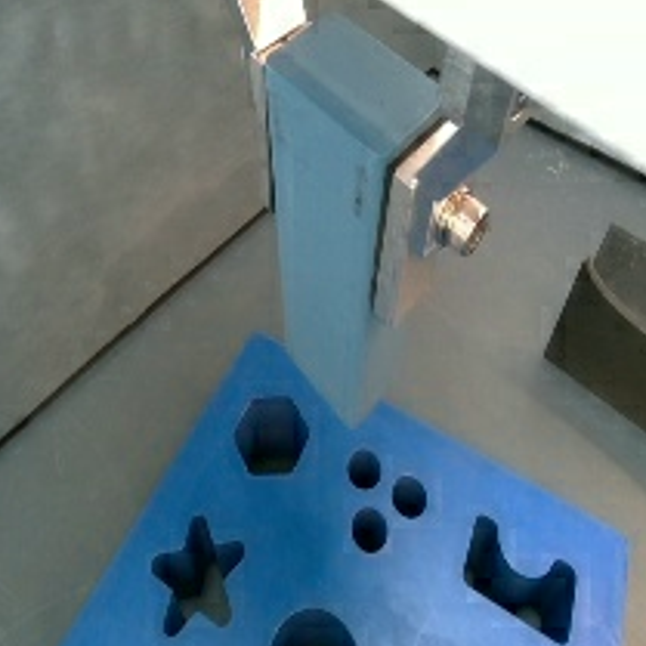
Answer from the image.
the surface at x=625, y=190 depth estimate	49 cm
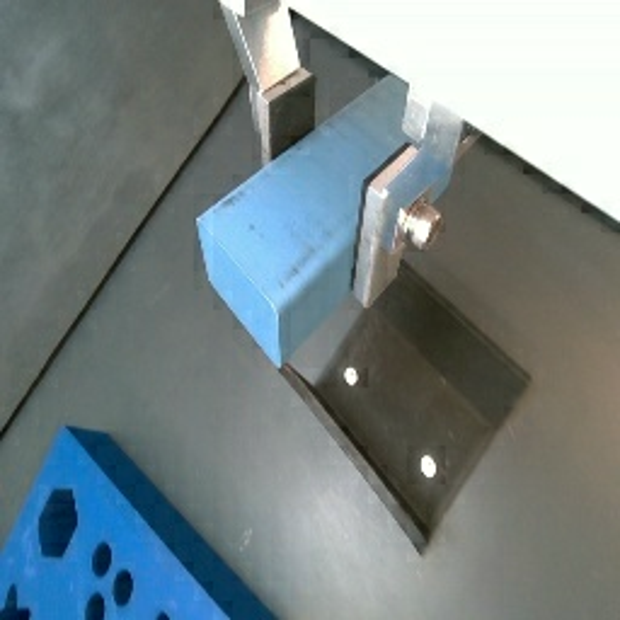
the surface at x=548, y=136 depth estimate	6 cm
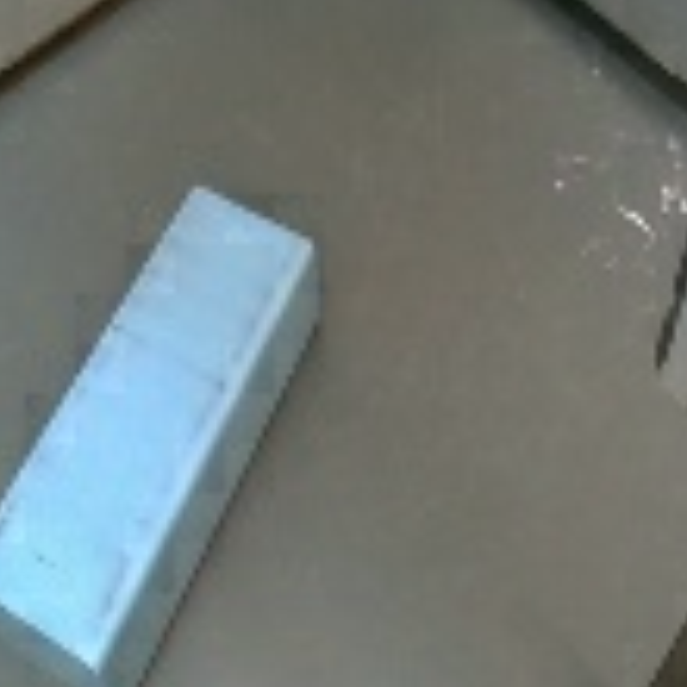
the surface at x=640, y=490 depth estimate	26 cm
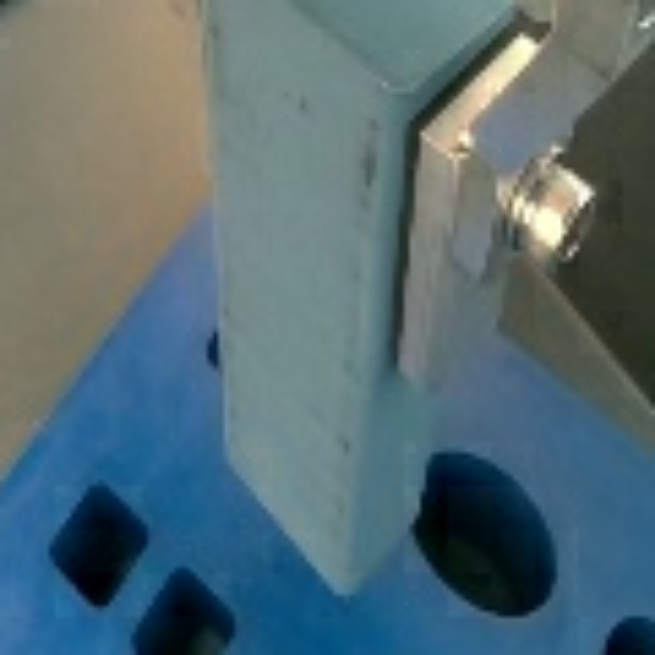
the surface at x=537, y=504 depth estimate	24 cm
